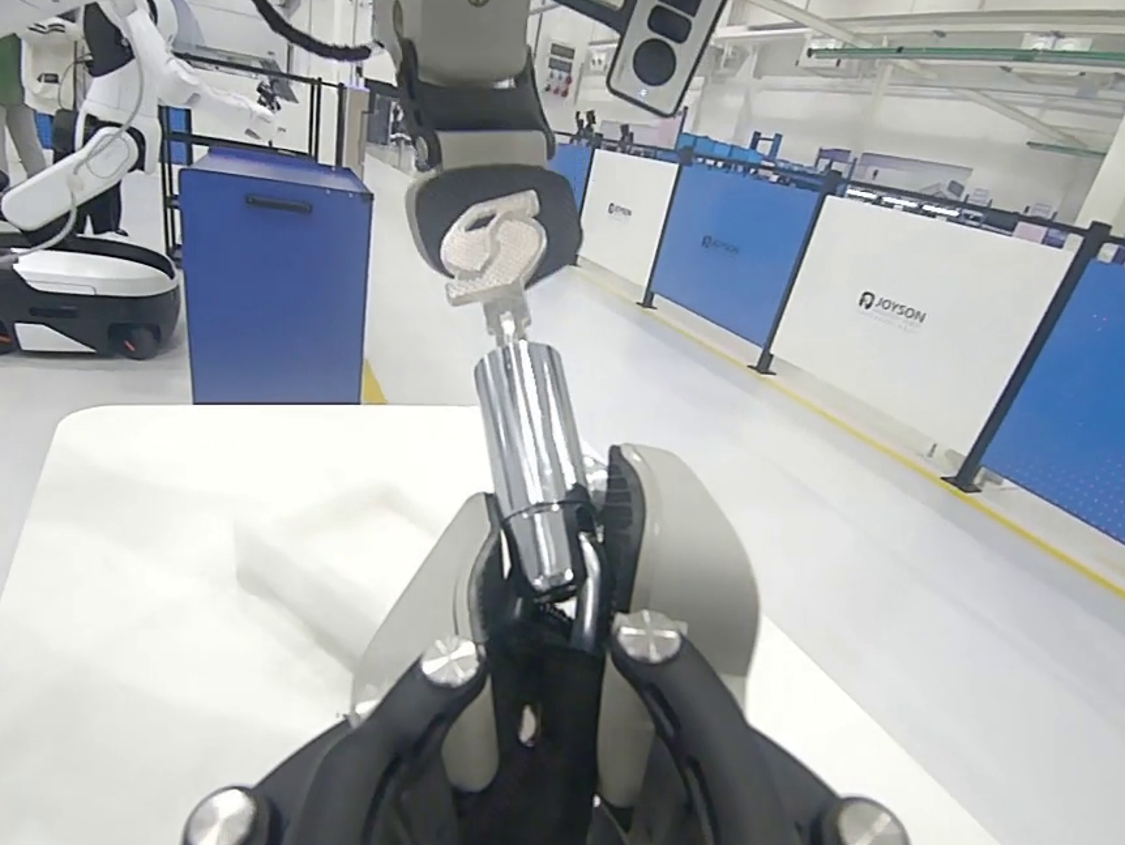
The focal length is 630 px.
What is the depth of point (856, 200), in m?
3.30
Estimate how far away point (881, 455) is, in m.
3.14
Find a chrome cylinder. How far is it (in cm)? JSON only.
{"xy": [538, 465], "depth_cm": 11.3}
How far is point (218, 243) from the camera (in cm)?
141.4
